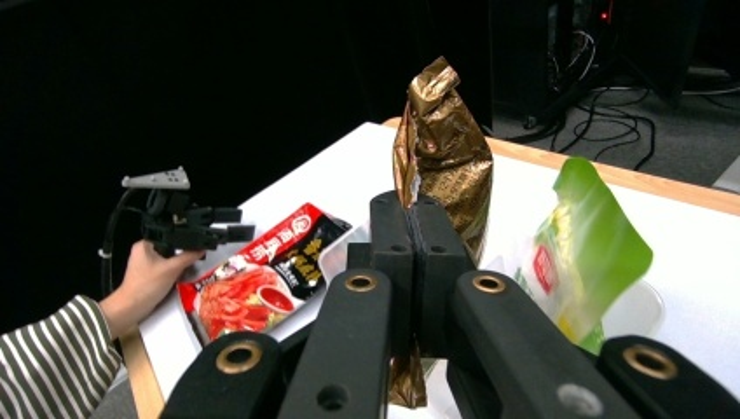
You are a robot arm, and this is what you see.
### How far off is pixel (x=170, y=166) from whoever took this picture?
about 110.2 cm

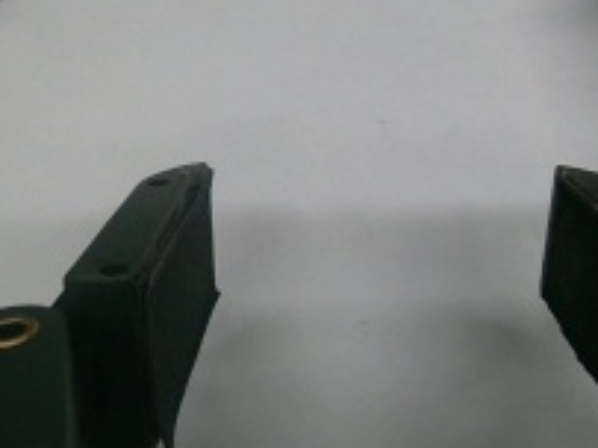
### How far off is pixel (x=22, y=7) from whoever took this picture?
about 17.2 cm

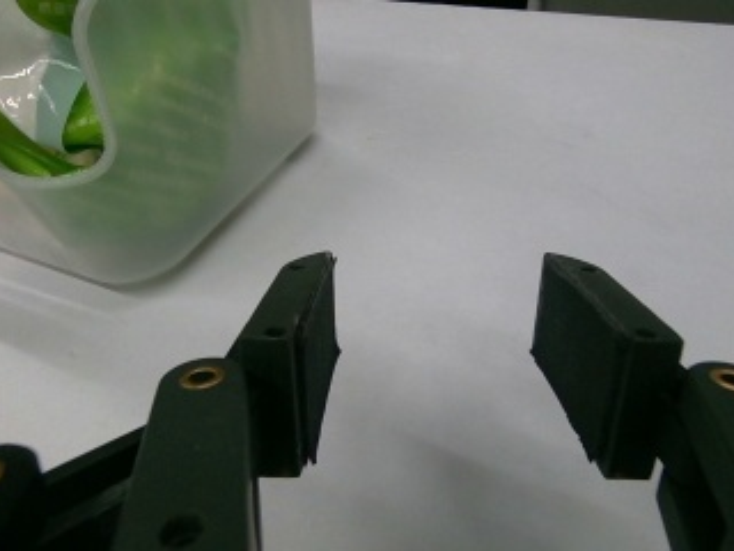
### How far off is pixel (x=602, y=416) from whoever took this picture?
about 7.4 cm

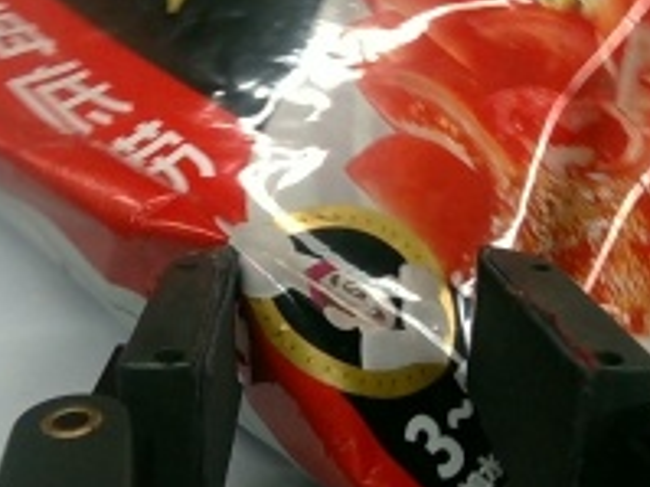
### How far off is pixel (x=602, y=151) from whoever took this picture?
about 11.7 cm

